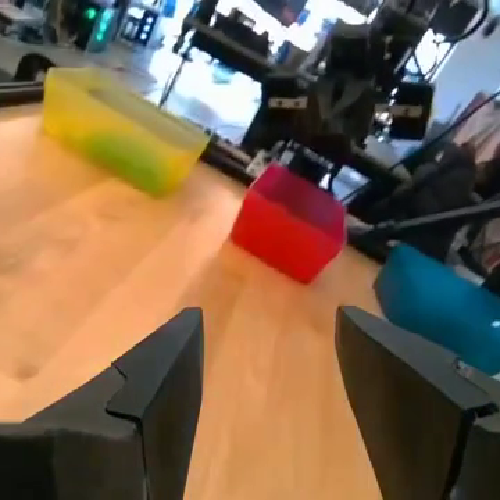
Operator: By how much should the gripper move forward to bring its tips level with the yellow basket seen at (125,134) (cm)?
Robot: 42.7 cm.
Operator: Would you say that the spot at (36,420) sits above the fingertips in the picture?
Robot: No.
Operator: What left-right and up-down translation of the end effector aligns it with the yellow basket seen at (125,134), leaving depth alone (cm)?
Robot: 12.5 cm to the left and 1.0 cm up.
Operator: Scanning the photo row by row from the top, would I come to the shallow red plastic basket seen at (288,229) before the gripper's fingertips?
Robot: Yes.
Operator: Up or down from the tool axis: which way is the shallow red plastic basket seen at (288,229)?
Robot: Down.
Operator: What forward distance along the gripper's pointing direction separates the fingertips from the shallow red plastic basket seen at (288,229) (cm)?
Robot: 38.8 cm.
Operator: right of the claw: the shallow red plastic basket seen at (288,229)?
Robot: Yes.
